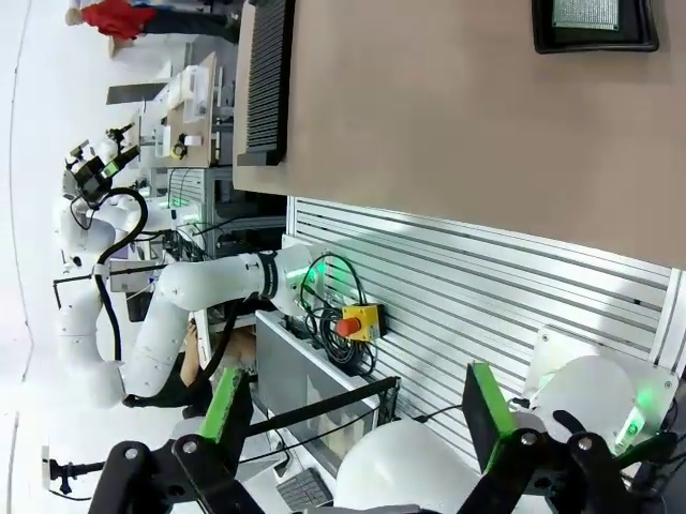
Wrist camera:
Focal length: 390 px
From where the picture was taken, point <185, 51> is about 4.05 meters away.
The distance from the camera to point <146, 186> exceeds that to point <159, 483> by 3.48 meters.
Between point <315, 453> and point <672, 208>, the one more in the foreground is point <672, 208>.
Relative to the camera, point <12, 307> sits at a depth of 3.63 meters.
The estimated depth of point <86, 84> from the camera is 3.47 meters.
